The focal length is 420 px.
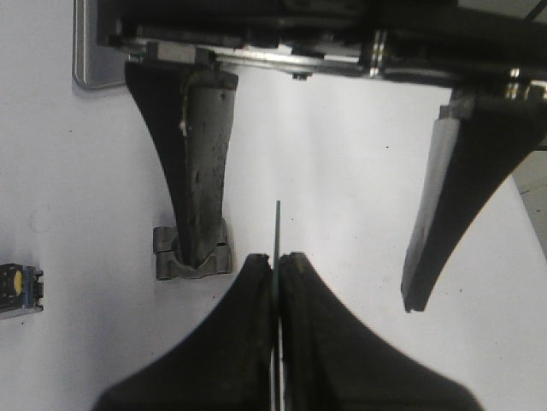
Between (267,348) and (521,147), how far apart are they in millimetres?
83

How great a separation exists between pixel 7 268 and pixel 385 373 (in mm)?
286

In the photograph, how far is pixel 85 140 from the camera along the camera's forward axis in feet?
1.142

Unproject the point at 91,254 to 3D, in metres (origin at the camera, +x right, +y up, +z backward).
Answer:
(-0.136, -0.051, -0.314)

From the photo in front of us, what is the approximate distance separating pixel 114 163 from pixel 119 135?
25 mm

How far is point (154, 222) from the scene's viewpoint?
32.0 cm

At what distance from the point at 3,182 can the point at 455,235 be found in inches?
13.63

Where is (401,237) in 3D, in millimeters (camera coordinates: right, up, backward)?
(91, -37, -302)

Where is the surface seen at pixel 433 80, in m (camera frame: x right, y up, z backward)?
(0.049, 0.033, -0.130)

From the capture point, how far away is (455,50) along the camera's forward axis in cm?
11.9

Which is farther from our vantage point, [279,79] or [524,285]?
[279,79]

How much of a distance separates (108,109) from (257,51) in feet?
0.833

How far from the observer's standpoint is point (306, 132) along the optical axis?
336 millimetres

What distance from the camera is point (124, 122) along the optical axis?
0.352 metres

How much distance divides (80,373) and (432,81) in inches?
11.26

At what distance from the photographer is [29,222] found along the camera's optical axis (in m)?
0.327

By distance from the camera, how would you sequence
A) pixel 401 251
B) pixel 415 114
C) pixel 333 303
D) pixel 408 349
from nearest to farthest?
1. pixel 333 303
2. pixel 408 349
3. pixel 401 251
4. pixel 415 114

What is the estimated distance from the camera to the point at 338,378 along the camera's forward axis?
6.1 cm

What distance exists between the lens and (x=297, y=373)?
8.3 cm

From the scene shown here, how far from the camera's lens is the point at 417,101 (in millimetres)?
338

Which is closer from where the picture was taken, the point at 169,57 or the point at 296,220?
the point at 169,57

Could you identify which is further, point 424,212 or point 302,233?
point 302,233

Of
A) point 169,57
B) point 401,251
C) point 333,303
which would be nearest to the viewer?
point 333,303
